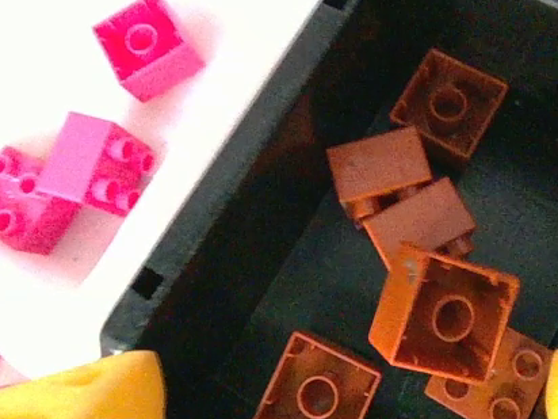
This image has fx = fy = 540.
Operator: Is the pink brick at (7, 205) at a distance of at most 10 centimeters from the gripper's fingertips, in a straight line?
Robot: no
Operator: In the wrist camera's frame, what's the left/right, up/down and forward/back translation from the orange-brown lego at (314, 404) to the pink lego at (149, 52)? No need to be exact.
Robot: left 7 centimeters, up 12 centimeters, forward 4 centimeters
